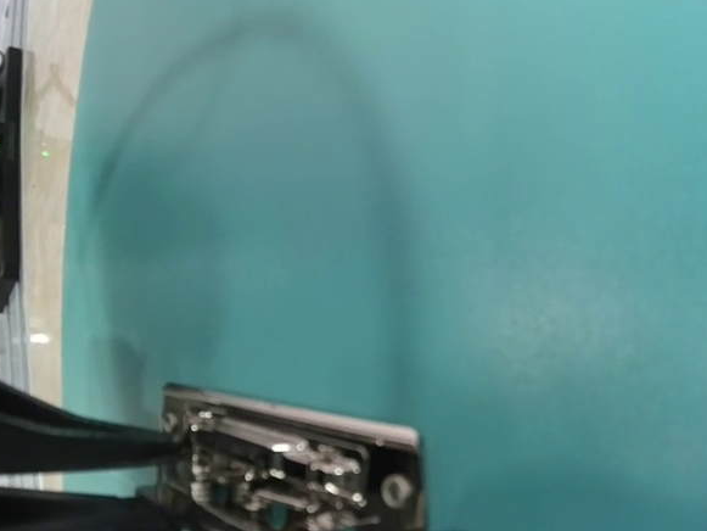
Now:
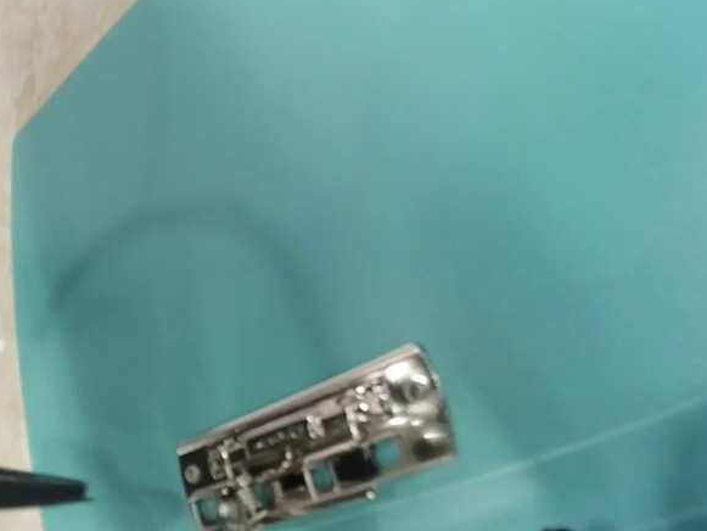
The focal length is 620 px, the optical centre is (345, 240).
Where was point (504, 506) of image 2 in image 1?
out of view
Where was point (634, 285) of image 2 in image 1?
out of view
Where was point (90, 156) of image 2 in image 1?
[133, 58]
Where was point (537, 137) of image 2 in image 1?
out of view
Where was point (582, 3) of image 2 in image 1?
out of view
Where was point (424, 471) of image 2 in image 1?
out of view
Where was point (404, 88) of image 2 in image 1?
out of view
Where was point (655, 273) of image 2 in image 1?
out of view
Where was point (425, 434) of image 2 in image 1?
out of view
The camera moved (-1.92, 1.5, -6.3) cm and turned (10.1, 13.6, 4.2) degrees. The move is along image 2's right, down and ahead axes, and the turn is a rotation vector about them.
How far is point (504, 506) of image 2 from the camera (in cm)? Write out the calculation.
Match in image 1: out of view, so can't triangulate
Estimated depth ~ 13.2 cm
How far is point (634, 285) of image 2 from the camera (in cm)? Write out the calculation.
Match in image 1: out of view, so can't triangulate
Estimated depth ~ 12.4 cm
